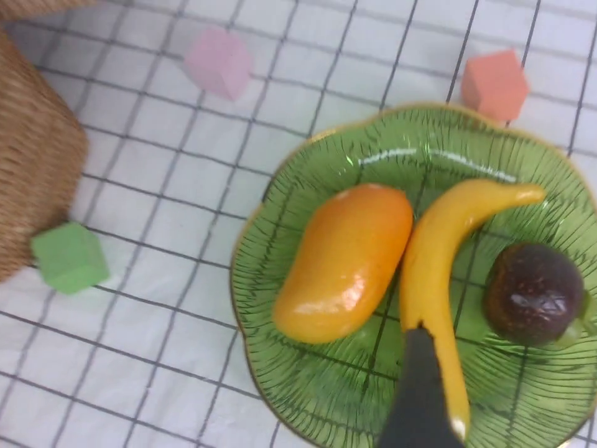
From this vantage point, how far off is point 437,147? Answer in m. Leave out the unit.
0.389

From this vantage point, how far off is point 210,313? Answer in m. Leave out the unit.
0.406

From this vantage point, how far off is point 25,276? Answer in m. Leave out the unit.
0.439

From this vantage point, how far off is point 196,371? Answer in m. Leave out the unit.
0.395

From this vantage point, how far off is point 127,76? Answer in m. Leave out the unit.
0.477

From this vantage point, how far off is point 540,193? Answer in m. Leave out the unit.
0.363

